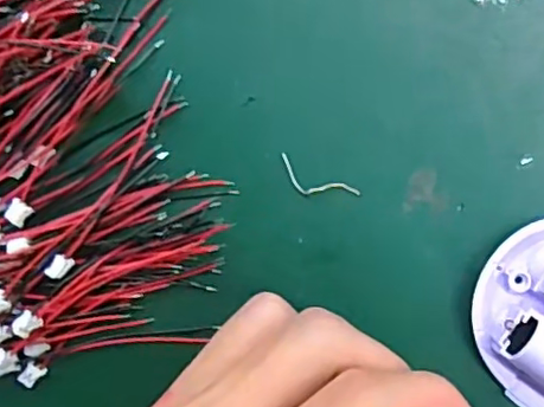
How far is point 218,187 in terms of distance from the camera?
0.216 metres

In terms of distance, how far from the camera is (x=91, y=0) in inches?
8.36

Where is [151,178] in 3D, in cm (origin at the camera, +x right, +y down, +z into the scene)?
(-3.7, -0.8, 21.6)

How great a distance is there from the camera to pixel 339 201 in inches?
8.31

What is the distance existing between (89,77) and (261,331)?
95mm

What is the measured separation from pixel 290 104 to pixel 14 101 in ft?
0.269

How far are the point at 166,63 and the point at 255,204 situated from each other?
2.00 inches

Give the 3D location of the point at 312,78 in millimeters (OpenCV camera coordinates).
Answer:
(13, -38, 212)

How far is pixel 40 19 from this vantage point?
212 millimetres

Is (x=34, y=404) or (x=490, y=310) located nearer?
(x=490, y=310)

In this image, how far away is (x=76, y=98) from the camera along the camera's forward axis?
21.7 centimetres

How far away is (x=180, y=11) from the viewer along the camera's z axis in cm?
21.5

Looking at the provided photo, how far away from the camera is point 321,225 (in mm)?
212

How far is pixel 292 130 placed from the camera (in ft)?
0.697

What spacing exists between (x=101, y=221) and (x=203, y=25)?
0.067m

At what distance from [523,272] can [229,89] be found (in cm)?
10.5

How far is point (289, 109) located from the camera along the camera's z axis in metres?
0.212

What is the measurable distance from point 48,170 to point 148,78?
0.138 feet

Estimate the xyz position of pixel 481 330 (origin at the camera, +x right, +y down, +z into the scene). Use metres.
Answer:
(0.063, 0.038, 0.201)
